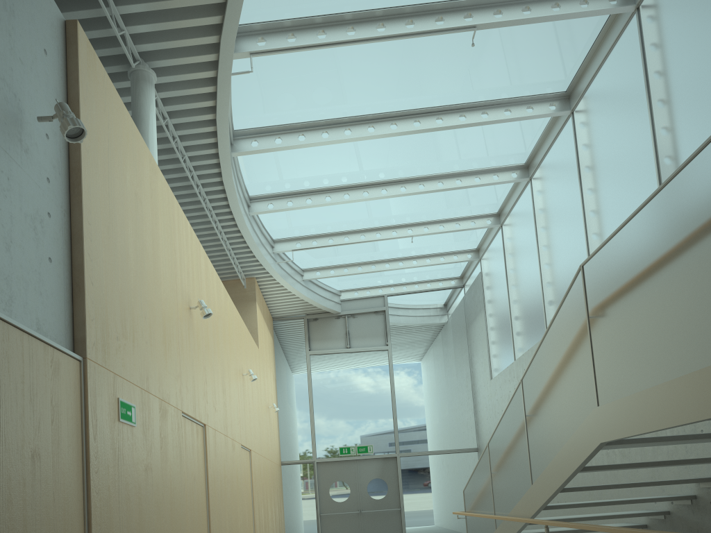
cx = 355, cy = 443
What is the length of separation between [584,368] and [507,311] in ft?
23.9

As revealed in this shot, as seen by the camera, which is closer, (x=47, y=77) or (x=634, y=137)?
(x=47, y=77)

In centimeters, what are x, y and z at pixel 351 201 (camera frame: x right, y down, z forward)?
(-6, -382, 933)

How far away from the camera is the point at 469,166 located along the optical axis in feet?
30.2

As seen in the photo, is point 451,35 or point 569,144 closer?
point 451,35

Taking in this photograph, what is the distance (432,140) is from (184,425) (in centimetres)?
569

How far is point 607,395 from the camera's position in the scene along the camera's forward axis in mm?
3859

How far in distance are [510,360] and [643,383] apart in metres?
7.94

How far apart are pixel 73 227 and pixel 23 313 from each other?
0.86 meters

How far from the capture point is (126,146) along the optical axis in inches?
168

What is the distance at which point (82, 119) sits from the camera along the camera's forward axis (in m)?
3.50

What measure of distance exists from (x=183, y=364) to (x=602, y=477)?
5.29m

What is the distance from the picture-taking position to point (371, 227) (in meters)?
10.9

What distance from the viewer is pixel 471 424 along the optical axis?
46.6 feet

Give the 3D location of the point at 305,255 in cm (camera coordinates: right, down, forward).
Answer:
(-101, -378, 1186)

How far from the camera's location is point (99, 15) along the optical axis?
485cm

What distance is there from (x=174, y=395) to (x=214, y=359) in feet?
6.22

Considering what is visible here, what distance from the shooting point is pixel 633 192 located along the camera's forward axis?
635 centimetres

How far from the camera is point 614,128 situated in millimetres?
6668

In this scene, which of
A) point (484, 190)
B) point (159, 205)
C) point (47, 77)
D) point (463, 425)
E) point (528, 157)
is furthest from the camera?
point (463, 425)

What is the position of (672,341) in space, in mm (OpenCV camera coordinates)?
(1653, -528, 3077)

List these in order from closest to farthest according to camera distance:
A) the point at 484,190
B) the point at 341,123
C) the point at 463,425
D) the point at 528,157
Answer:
the point at 341,123, the point at 528,157, the point at 484,190, the point at 463,425

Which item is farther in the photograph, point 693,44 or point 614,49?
point 614,49
